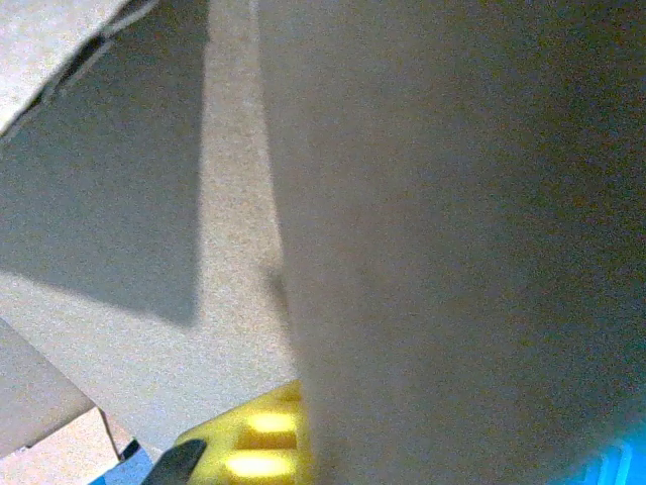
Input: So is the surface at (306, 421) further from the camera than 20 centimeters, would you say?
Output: No
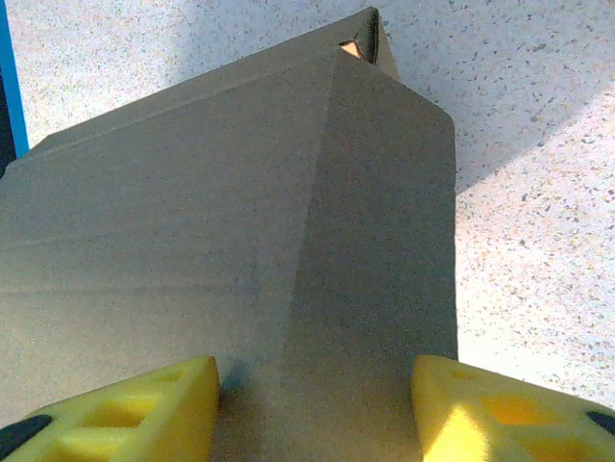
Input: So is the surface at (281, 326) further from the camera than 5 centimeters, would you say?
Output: Yes
